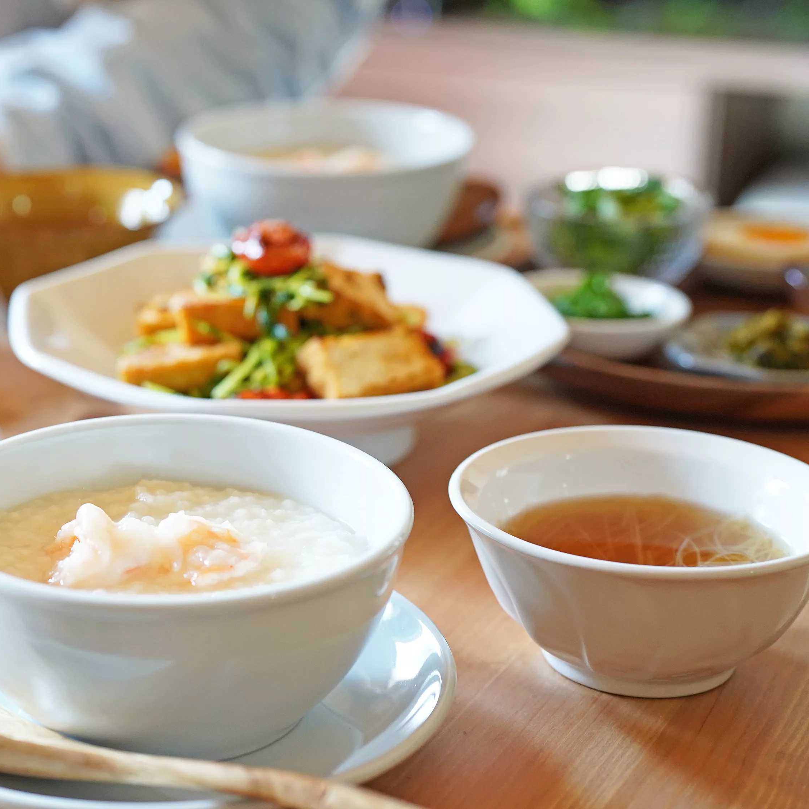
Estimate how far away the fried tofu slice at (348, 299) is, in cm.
118.3
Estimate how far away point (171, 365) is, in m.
1.18
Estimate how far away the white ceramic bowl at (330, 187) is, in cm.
132.5
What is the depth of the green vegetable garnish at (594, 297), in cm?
125.5
